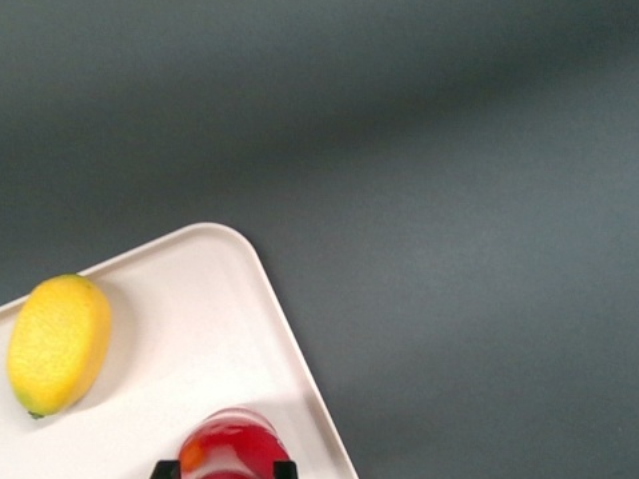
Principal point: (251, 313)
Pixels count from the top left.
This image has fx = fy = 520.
Q1. Determine the vector, in centimetres, from the camera's origin to the lemon, with components along x right, y down, z forward.
A1. (-10.8, 1.7, 28.9)

